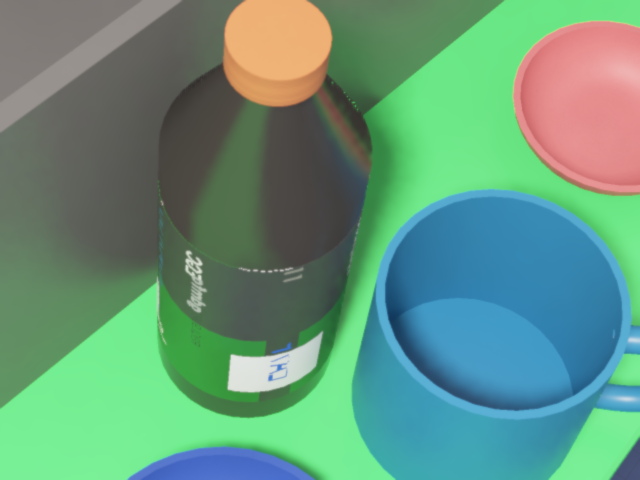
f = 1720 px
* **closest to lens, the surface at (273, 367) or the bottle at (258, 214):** the bottle at (258, 214)
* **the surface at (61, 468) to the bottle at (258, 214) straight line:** 15.9 cm
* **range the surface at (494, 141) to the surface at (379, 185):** 5.3 cm
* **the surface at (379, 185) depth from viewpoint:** 68.9 cm
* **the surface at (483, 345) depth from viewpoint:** 65.3 cm
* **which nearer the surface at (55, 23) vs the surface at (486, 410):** the surface at (486, 410)
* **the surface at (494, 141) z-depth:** 70.4 cm
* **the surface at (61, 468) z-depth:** 61.9 cm
